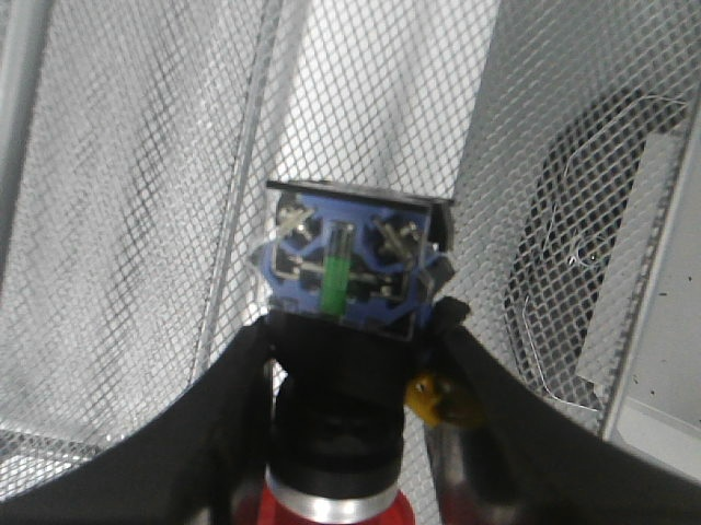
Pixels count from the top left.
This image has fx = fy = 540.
* **camera depth of the point at (x=538, y=466):** 7 centimetres
* **spatial distance the point at (x=198, y=307) to the point at (x=104, y=290):** 4 centimetres
* **measured depth of the point at (x=104, y=290):** 26 centimetres
* **the point at (x=198, y=307) observed depth:** 27 centimetres
* **farther object (the point at (x=134, y=316) | the point at (x=234, y=459)):** The point at (x=134, y=316)
* **the point at (x=477, y=143) z distance from camera:** 26 centimetres
* **true distance the point at (x=234, y=459) to the point at (x=477, y=143):** 21 centimetres
* **measured distance the point at (x=538, y=466) to the point at (x=183, y=475):** 4 centimetres
